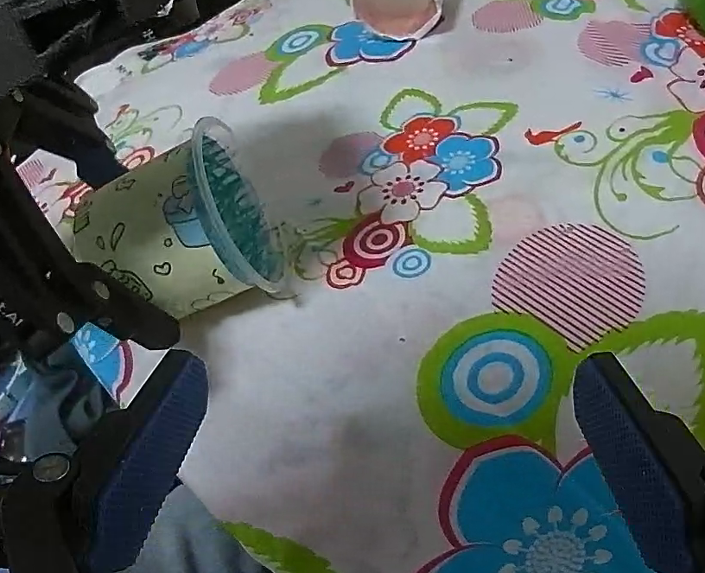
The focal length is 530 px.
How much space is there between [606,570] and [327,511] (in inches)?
3.50

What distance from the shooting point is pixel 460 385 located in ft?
0.587

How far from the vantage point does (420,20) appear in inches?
12.75

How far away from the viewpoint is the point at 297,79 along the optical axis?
13.48 inches

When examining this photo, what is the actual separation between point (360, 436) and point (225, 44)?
37.4cm

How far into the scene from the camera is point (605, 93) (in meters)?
0.249

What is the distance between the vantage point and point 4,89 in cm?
10.3

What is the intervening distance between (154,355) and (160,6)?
157 millimetres

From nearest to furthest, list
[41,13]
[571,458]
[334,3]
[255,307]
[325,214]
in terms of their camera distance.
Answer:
[41,13], [571,458], [255,307], [325,214], [334,3]

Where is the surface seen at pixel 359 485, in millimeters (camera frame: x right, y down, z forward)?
(2, 66, 167)

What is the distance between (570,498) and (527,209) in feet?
0.407

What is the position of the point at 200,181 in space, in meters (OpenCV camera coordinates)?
(-0.055, -0.037, 0.184)

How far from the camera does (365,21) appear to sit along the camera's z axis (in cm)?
33.1

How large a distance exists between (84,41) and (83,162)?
126mm

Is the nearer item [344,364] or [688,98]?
[344,364]

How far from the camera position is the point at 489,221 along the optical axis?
219 millimetres

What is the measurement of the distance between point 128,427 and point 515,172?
0.200 meters

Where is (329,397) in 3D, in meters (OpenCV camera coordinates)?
(-0.008, 0.040, 0.190)

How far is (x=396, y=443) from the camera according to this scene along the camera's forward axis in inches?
6.78

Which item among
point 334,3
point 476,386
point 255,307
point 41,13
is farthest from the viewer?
point 334,3

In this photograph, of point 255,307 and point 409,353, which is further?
point 255,307

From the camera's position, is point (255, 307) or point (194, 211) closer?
point (194, 211)

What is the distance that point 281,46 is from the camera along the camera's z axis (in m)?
0.384
